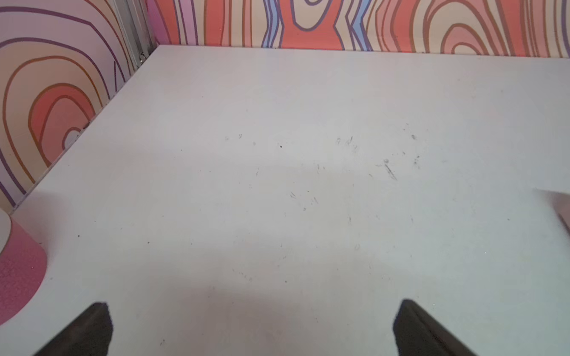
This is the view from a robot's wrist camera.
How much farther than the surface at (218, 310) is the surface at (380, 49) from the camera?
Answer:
Approximately 0.253 metres
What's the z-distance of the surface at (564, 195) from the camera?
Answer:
Approximately 0.246 metres
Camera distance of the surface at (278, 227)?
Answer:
Approximately 0.217 metres
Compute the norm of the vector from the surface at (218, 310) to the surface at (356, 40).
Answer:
Approximately 0.390 metres
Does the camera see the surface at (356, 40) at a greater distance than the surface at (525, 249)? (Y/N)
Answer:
Y
